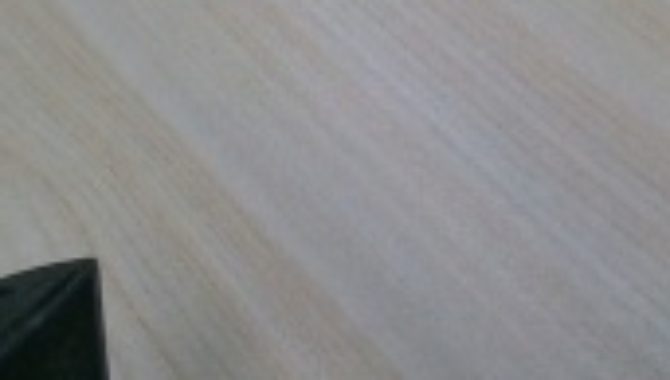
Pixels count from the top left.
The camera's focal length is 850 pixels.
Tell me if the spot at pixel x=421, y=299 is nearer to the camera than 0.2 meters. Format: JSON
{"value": true}
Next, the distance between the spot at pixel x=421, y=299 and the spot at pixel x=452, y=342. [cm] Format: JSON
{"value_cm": 0.8}
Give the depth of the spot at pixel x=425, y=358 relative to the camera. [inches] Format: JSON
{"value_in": 4.7}
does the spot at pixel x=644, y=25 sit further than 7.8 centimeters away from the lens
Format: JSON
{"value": true}
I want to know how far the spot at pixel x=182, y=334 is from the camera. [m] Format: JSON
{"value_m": 0.124}
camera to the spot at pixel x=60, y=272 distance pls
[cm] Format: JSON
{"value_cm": 8.5}
